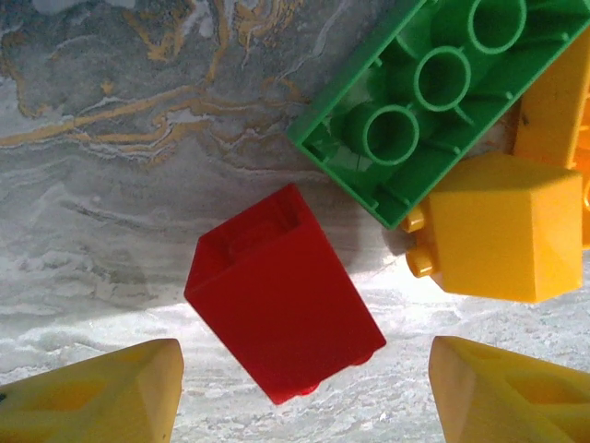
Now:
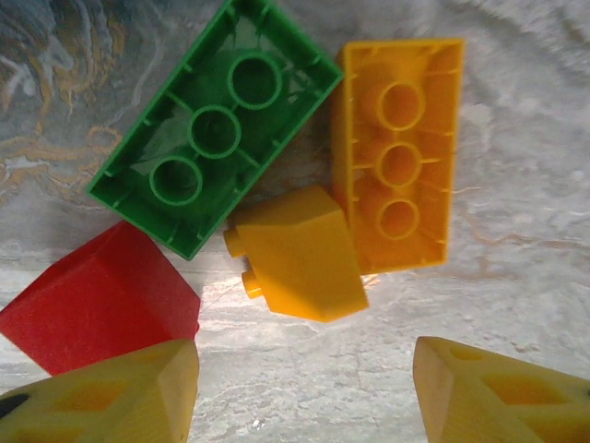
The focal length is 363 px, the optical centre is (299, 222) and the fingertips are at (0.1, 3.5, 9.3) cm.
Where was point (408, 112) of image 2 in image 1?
out of view
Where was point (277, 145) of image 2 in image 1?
[509, 98]
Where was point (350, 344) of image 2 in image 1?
[492, 332]
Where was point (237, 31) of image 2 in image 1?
out of view
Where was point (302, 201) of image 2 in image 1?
[509, 167]
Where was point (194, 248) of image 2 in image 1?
[398, 215]
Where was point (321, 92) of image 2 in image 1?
[567, 36]
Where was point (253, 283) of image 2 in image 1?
[425, 261]
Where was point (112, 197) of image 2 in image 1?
[324, 152]
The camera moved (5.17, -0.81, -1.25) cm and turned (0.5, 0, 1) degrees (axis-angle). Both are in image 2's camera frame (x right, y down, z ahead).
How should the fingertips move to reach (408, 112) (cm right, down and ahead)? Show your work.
Same point in image 1: out of view, so can't triangulate
Depth by eye ≈ 10.0 cm
Right of the camera = (x − centre x) × depth / focal length = (408 − 299) × 10.0 / 363 = 3.0 cm
Down from the camera = (y − centre y) × depth / focal length = (112 − 222) × 10.0 / 363 = -3.0 cm
Offset = (right, down, depth) − fingertips = (3.0, -3.0, 10.0) − (0.1, 3.5, 9.3) = (2.9, -6.5, 0.7) cm
Would closing now pinch that exact spot? no
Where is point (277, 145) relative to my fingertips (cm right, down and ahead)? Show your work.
Same point in image 1: (509, 98)
Lens distortion: small
With the camera's turn undone = (509, 98) rotated by (-0.5, 0, -1) degrees = (506, 98)
Disparity in x = 506 − 277 = 229 px
Pixels from centre = 506 − 299 = 207 px
Depth = (focal length × move right − pixels from centre × move ahead) / disparity = (363 × 5.17 − 207 × (-1.25)) / 229 = (1876.71 − (-258.75)) / 229 = 2135.46 / 229 = 9.3 cm
Right of the camera = (x − centre x) × depth / focal length = (277 − 299) × 9.3 / 363 = -0.6 cm
Down from the camera = (y − centre y) × depth / focal length = (145 − 222) × 9.3 / 363 = -2.0 cm
Offset = (right, down, depth) − fingertips = (-0.6, -2.0, 9.3) − (0.1, 3.5, 9.3) = (-0.7, -5.5, 0.0) cm
Would closing now pinch that exact spot? no
